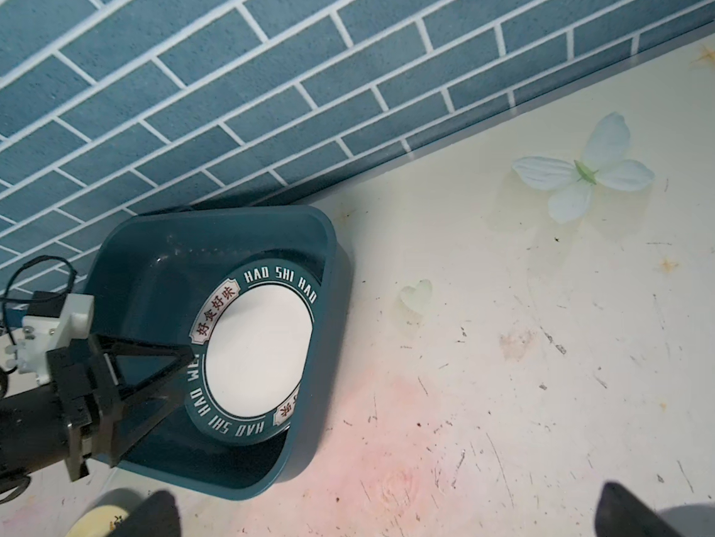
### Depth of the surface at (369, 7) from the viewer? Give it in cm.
35.5

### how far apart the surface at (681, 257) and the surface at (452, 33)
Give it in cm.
26.3

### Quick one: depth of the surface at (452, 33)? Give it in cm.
38.3

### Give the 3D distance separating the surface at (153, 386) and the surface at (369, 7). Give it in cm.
34.7

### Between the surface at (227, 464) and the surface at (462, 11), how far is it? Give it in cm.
44.1

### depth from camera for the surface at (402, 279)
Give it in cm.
42.8

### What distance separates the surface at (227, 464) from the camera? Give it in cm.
40.9

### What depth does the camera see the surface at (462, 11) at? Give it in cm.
36.6

